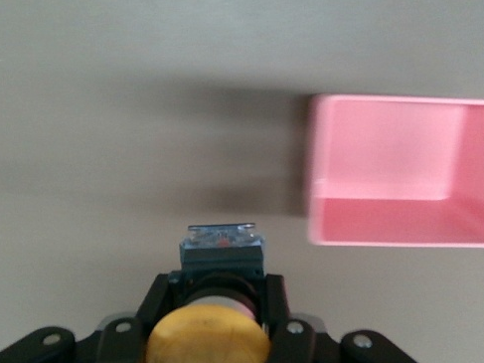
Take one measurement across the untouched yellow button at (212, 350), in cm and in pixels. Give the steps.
Real span ≈ 3.6 cm
Edge pixels: (146, 350), (268, 350)
Span in the image = 268 - 146 = 122 px
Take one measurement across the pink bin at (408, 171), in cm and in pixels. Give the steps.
Real span ≈ 12.2 cm
Edge pixels: (420, 245), (425, 98)
Span in the image = √((425 - 420)² + (245 - 98)²) = 147 px
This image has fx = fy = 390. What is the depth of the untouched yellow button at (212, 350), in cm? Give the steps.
Distance from the camera = focal length × real span / span in the image = 390 × 3.6 / 122 = 11.5 cm
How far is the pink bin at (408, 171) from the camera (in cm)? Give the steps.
Distance from the camera = focal length × real span / span in the image = 390 × 12.2 / 147 = 32.4 cm
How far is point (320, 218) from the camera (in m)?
0.31
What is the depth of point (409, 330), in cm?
38.5
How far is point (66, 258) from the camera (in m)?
0.35
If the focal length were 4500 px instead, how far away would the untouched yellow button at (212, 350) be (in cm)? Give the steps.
Distance from the camera = focal length × real span / span in the image = 4500 × 3.6 / 122 = 132.8 cm
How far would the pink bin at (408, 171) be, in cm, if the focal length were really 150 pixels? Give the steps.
Distance from the camera = focal length × real span / span in the image = 150 × 12.2 / 147 = 12.4 cm
